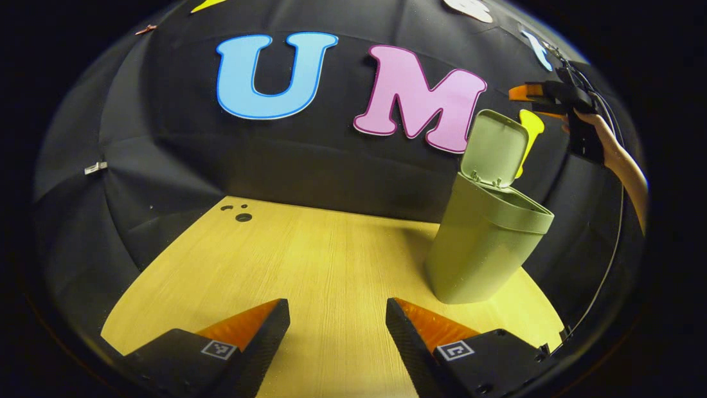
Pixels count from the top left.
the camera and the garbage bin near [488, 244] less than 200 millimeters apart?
No.

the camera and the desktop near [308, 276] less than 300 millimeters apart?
No.

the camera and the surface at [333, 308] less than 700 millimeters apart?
Yes.

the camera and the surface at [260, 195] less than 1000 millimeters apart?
Yes.

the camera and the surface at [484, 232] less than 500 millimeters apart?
Yes.

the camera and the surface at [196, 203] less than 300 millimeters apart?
No.

